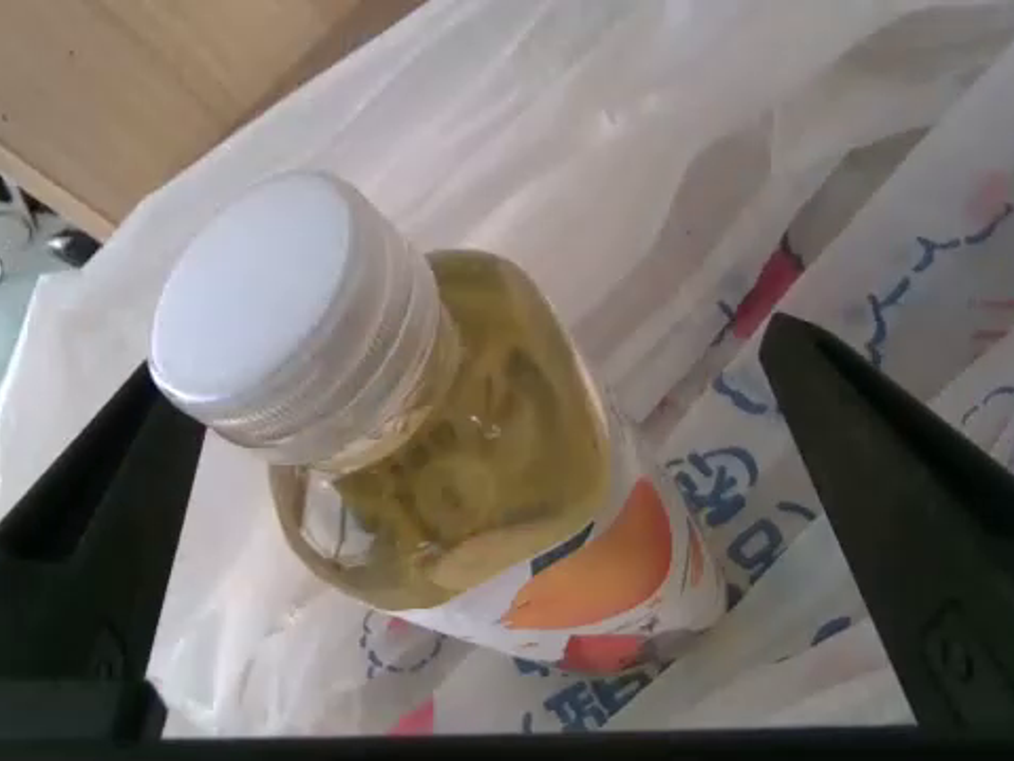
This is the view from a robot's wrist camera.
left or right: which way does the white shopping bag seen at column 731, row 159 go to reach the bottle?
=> Left
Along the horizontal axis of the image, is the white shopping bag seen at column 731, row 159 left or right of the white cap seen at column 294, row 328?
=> Right
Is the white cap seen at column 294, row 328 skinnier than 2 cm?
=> Nope
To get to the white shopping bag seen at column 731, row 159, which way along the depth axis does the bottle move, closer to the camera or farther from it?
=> Farther
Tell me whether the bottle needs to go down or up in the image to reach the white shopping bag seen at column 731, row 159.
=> Up
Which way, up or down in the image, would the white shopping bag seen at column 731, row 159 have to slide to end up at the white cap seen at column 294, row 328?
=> Down
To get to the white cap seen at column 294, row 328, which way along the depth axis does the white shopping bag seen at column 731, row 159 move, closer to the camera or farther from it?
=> Closer
